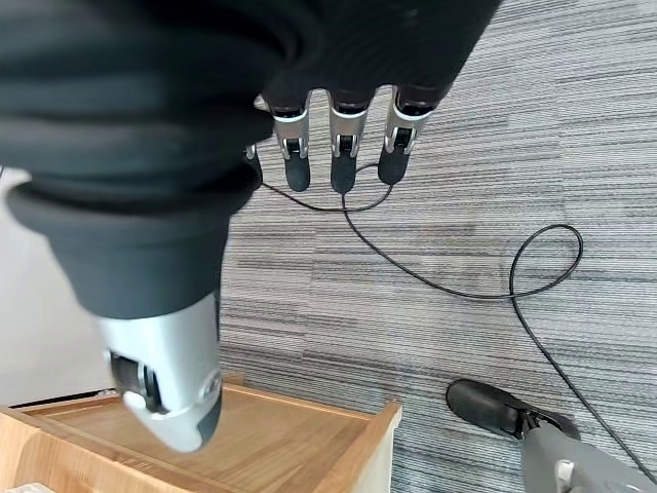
the spot at pixel <206, 389> depth: 7.8 centimetres
the spot at pixel <546, 293> depth (from camera): 54.4 centimetres
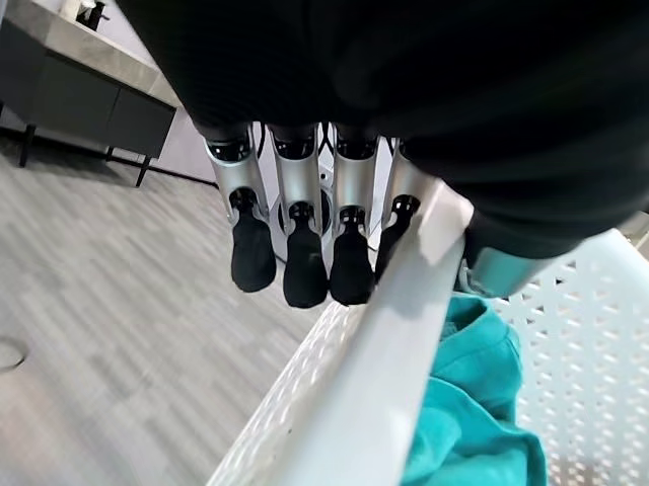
the spot at pixel <86, 210> depth: 148.3 centimetres
the spot at pixel <218, 319> depth (from camera): 127.6 centimetres
